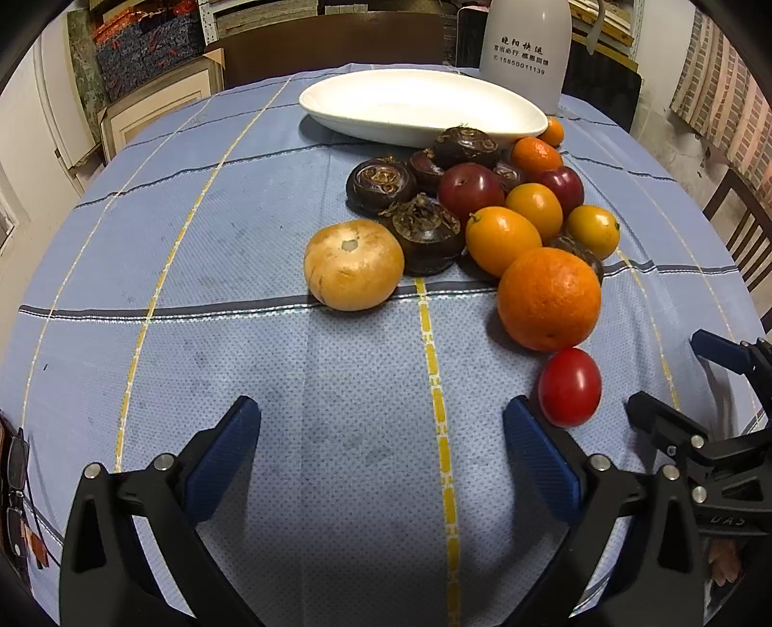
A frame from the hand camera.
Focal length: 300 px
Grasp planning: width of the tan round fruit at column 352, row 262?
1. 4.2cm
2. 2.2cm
1. 4.2cm
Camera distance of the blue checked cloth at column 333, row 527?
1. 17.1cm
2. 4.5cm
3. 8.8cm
3. 8.8cm
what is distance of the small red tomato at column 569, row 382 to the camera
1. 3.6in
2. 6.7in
1. 3.6in
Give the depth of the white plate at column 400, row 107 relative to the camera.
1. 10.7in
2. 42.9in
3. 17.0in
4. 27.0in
1. 10.7in
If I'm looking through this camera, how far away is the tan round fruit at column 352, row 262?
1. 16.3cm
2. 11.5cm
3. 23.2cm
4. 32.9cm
2. 11.5cm
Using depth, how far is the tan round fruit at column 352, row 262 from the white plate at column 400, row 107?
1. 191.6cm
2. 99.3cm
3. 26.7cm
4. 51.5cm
3. 26.7cm
